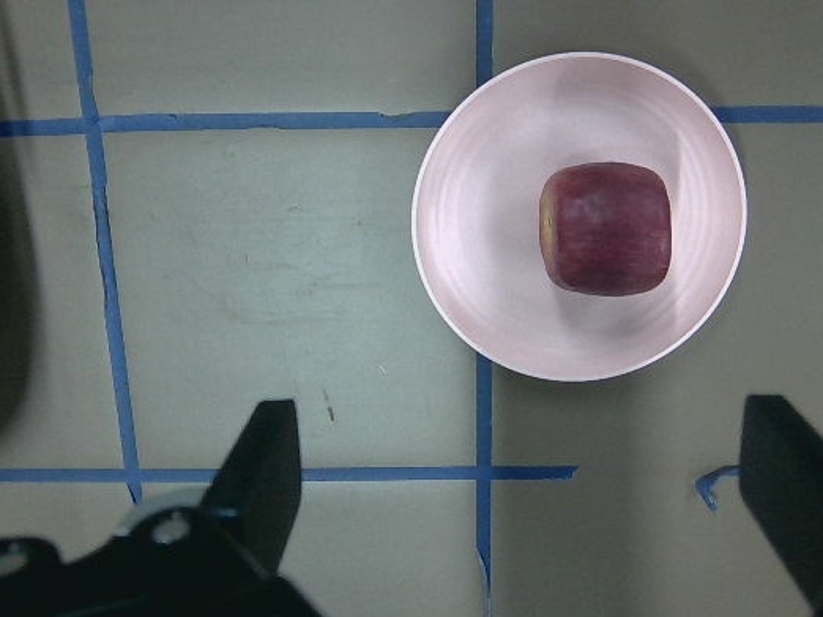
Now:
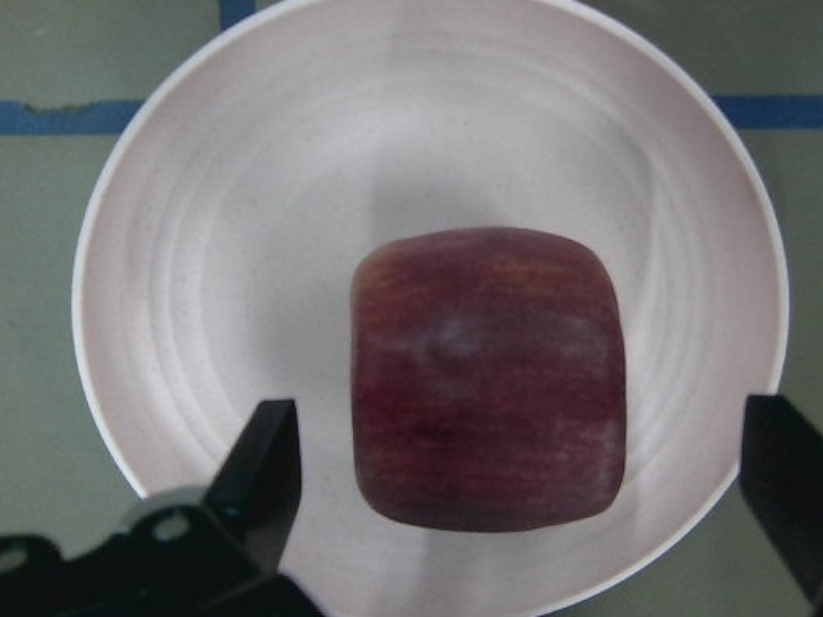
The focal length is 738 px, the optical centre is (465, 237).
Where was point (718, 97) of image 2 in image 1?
[711, 106]
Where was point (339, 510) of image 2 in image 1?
[520, 322]
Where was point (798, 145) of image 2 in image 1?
[751, 131]
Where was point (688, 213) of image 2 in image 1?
[697, 163]
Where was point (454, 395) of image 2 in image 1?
[601, 218]
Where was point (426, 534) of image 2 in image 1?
[565, 336]
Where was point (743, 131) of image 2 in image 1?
[724, 123]
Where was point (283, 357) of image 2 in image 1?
[496, 239]
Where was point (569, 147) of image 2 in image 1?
[639, 131]
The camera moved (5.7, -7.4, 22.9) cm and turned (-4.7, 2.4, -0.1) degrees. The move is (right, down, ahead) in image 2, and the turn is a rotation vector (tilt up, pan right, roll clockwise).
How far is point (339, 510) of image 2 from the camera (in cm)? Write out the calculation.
Same point in image 1: (520, 322)
Lens distortion: small
With the camera's turn undone = (520, 322) rotated by (4.7, -2.4, 0.1) degrees = (489, 261)
Shift in y = 261 − 510 = -249 px
Pixels from centre = 261 − 237 = 24 px
Depth = (focal length × move down − pixels from centre × move ahead) / shift = (738 × (-7.4) − 24 × 22.9) / (-249) = (-5461.2 − 549.6) / (-249) = -6010.8 / (-249) = 24.1 cm
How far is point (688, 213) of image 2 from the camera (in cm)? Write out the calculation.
Same point in image 1: (697, 163)
Lens distortion: small
With the camera's turn undone = (697, 163) rotated by (4.7, -2.4, 0.1) degrees = (666, 103)
Shift in y = 103 − 213 = -110 px
Pixels from centre = 103 − 237 = -134 px
Depth = (focal length × move down − pixels from centre × move ahead) / shift = (738 × (-7.4) − (-134) × 22.9) / (-110) = (-5461.2 − (-3068.6)) / (-110) = -2392.6 / (-110) = 21.8 cm
